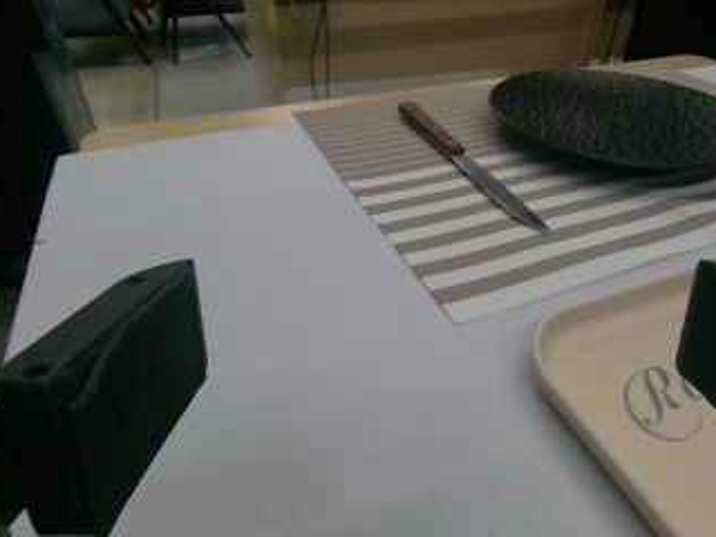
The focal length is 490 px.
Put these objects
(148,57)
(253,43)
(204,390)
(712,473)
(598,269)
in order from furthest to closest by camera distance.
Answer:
(148,57)
(253,43)
(598,269)
(204,390)
(712,473)

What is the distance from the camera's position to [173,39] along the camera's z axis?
300.1cm

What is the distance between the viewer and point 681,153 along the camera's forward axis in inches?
13.58

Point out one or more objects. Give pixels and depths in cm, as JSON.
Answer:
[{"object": "tray", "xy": [634, 412], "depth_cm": 18.4}]

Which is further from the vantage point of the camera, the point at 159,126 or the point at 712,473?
the point at 159,126

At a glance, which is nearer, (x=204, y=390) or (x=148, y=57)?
(x=204, y=390)

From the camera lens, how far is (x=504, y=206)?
1.003 feet

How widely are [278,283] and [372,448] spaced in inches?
4.24

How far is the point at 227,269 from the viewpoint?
0.880ft

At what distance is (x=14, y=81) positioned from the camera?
1138 millimetres

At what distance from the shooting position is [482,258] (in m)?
0.27

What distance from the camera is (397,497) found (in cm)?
16.5

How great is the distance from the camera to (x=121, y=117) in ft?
7.44

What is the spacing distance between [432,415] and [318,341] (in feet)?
0.21

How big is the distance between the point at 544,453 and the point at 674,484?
44 millimetres

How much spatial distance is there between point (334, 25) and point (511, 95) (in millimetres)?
1225

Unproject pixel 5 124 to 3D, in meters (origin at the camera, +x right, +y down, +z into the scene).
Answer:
(-0.785, -0.323, 1.131)

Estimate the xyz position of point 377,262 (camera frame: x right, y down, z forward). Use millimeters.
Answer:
(11, -3, 269)
